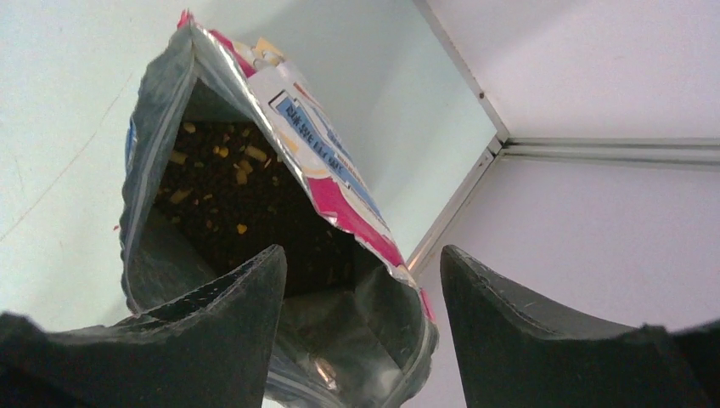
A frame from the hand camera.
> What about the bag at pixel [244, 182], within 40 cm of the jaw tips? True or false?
True
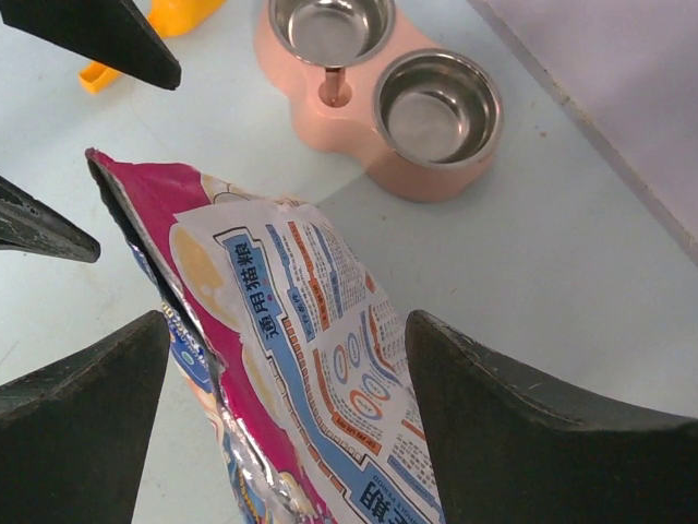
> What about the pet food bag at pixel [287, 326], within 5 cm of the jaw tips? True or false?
False
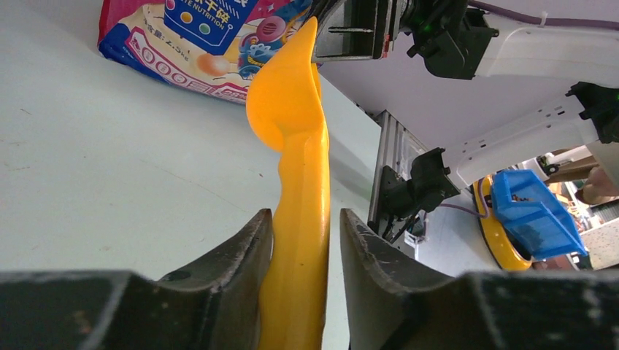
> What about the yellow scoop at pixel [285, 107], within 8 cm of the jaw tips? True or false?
True
